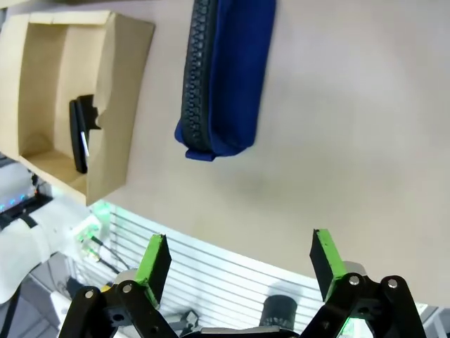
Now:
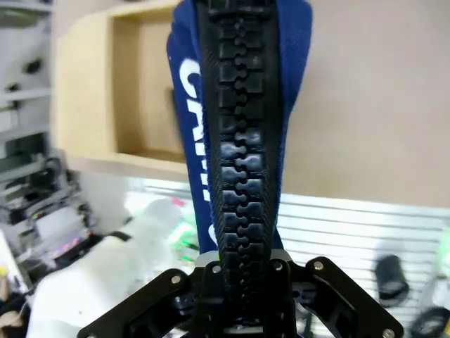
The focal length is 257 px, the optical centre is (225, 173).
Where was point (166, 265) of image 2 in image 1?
[69, 253]
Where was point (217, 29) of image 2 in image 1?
moved
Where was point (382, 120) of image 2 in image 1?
[271, 179]
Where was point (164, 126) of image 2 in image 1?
[66, 131]
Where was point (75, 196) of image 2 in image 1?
hidden
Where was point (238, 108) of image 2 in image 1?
moved
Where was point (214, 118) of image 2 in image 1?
moved
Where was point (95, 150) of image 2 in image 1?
[6, 146]
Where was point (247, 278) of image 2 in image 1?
moved
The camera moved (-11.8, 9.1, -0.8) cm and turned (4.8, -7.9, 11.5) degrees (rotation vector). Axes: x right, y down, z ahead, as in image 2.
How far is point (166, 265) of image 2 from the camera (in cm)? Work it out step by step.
In image 1: (69, 253)
Lens distortion: too large to triangulate
Estimated depth ≈ 57.4 cm
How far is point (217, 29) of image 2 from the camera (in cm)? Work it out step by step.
In image 1: it moved, so can't triangulate
Estimated depth ≈ 6.6 cm
